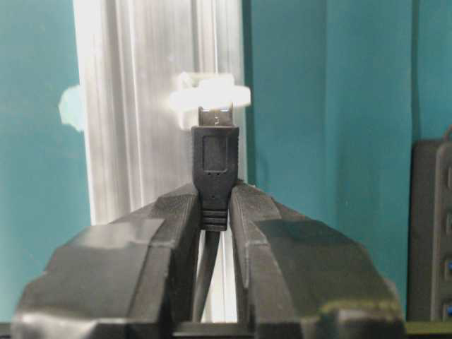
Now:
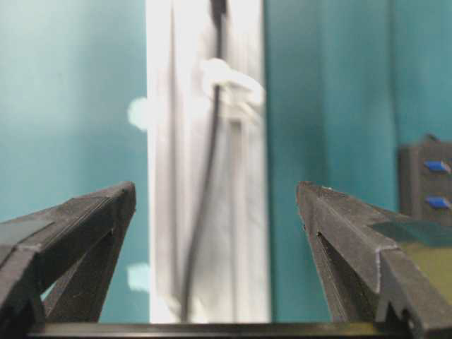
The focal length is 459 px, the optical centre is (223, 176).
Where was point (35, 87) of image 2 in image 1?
out of view
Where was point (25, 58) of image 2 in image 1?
out of view
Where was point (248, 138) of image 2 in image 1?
hidden
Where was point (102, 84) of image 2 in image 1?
[20, 71]
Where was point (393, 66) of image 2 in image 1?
[418, 38]
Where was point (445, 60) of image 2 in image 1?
out of view
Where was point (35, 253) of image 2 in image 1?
on the gripper
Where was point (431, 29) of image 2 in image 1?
out of view
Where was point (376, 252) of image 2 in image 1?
on the gripper
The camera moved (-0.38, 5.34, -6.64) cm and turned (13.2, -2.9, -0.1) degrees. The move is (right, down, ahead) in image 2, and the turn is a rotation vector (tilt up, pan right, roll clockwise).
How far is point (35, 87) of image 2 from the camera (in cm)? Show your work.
In image 1: out of view, so can't triangulate
Estimated depth ≈ 25.5 cm
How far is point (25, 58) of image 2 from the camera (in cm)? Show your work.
In image 1: out of view, so can't triangulate
Estimated depth ≈ 25.5 cm
